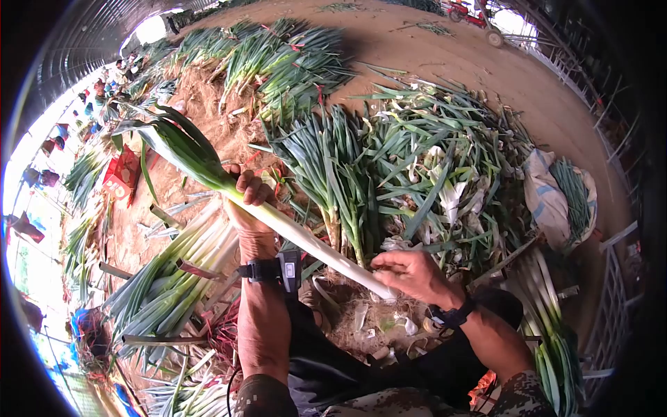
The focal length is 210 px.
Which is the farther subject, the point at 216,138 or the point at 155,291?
the point at 216,138

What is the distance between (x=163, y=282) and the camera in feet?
1.90

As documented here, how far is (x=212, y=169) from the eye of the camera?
1.002 ft

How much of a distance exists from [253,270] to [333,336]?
60.1 cm

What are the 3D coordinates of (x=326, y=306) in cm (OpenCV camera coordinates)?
(-1.6, 37.9, 75.1)

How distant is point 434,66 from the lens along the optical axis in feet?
5.12

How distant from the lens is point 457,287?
27.1 centimetres

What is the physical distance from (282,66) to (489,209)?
154.6 centimetres

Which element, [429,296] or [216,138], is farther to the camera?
[216,138]

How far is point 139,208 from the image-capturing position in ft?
3.74

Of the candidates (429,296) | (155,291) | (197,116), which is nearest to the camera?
(429,296)

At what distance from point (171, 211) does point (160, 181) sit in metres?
0.41

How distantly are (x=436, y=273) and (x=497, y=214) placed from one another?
31.37 inches

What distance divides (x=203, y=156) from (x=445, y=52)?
2812 millimetres

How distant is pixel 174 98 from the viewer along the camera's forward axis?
181.8 cm

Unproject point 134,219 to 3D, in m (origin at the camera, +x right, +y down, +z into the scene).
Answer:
(-1.447, 0.092, 1.072)

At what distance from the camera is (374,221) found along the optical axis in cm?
85.6

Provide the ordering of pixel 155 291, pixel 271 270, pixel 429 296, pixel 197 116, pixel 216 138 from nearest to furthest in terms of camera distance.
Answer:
1. pixel 429 296
2. pixel 271 270
3. pixel 155 291
4. pixel 216 138
5. pixel 197 116

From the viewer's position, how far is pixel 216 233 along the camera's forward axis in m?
0.70

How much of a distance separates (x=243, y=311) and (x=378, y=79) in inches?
67.38

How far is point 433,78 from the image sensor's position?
1449mm

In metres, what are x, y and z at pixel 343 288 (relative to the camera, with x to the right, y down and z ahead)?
(0.056, 0.338, 0.839)

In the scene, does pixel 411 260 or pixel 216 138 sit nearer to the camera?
pixel 411 260
